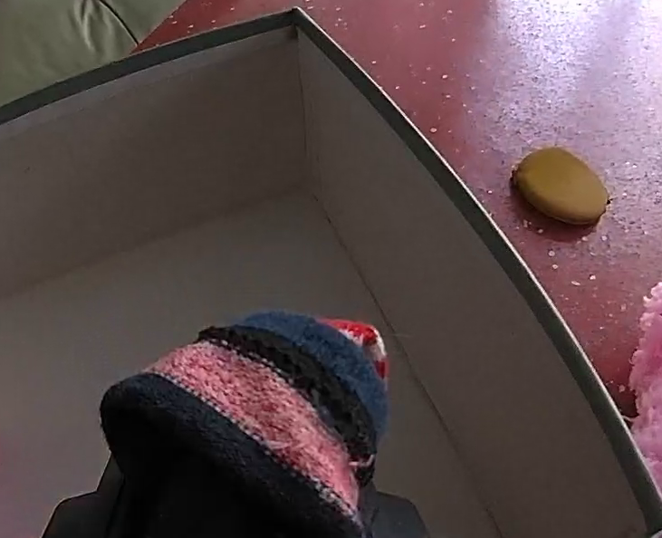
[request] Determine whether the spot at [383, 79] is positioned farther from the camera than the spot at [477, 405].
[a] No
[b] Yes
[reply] [b] Yes
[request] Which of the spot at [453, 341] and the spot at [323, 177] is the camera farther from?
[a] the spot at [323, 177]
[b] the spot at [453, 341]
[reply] [a] the spot at [323, 177]
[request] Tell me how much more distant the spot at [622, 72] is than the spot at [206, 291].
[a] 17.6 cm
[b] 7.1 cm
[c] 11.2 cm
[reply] [c] 11.2 cm
